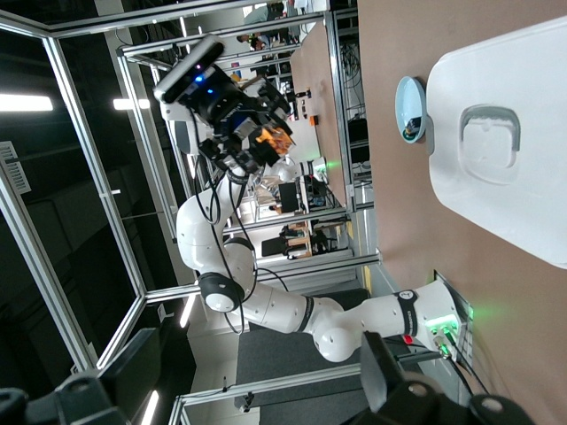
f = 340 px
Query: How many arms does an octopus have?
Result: Eight arms
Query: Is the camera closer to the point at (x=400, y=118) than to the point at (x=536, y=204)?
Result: nope
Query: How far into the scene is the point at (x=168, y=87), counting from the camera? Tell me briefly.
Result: I'd estimate 45 centimeters.
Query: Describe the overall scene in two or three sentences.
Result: The photo is turned on its side and shows a white robot arm mounted at a brown work surface, with a dark gripper and loose black cables. A white plastic object and a light blue dish lie on the surface. A metal frame surrounds the workspace, and more work areas and people can be seen behind it.
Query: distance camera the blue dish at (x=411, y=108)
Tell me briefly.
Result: Its depth is about 97 centimeters.
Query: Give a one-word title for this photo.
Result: Robotics
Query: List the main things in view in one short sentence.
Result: There is a white robot arm, a metal frame, a brown table, a white plastic object, a light blue dish, black cables and ceiling lights.
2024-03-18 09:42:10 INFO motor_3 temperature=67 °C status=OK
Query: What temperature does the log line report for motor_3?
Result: The log line reports a temperature of 67 °C for motor_3.
